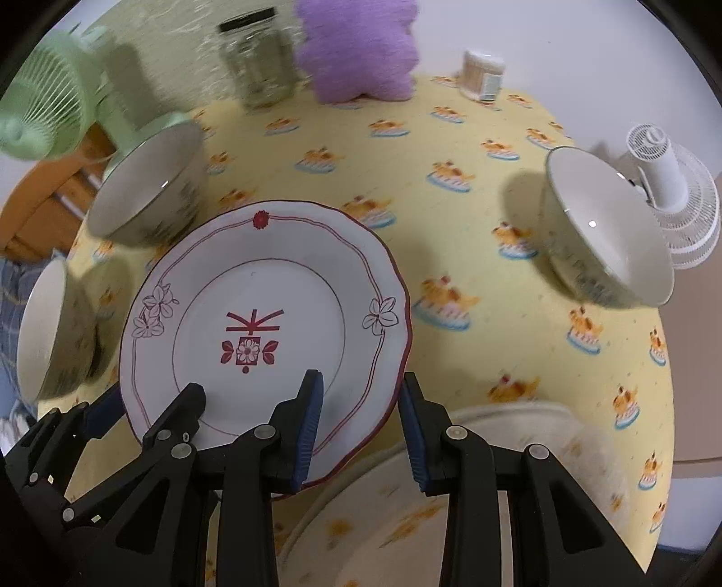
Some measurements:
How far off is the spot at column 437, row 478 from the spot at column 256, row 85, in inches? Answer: 15.3 inches.
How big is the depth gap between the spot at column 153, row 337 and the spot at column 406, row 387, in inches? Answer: 1.4 inches.
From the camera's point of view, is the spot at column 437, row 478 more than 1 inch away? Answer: Yes.
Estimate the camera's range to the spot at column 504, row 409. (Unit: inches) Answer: 4.3 inches.
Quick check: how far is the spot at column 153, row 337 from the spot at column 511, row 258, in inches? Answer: 9.8 inches.
